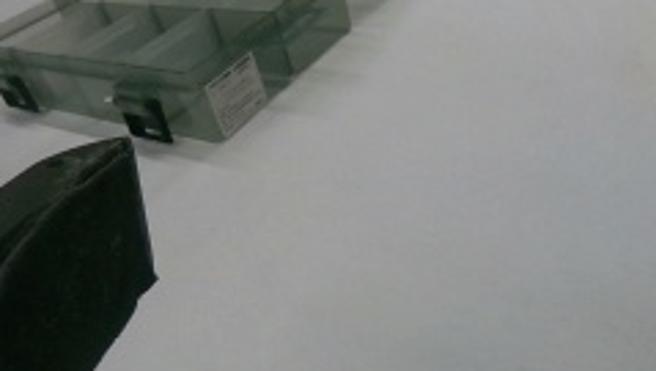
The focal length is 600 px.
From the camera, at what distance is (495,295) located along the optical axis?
0.188 m

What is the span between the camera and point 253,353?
196 millimetres

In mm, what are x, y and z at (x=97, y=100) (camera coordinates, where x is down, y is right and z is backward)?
(-46, -122, -334)

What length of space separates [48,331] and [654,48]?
0.290 metres

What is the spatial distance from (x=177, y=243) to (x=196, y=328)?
4.8cm

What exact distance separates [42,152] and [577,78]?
275 mm

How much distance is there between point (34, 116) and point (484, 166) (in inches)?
10.68

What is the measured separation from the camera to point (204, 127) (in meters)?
0.297

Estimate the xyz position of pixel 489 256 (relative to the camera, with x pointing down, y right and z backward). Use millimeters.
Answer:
(25, 56, -201)

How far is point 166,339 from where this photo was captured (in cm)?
21.1

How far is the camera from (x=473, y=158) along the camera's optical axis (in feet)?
0.801

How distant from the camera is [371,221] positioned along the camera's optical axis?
23.0 cm

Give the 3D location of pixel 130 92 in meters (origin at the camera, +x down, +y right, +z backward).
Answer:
(-0.045, -0.093, -0.297)

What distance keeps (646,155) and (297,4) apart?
0.631 feet

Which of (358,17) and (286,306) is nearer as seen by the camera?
(286,306)

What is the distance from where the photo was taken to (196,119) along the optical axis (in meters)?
0.295

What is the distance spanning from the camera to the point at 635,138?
0.227 metres

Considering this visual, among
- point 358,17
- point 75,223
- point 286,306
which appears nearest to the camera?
point 75,223

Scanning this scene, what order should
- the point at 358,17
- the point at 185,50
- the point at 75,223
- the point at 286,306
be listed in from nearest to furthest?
the point at 75,223
the point at 286,306
the point at 185,50
the point at 358,17

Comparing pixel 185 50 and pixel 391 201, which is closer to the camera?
pixel 391 201

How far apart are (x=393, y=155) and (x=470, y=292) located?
85 mm

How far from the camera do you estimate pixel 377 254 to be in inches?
8.50

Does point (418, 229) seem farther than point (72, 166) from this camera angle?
Yes
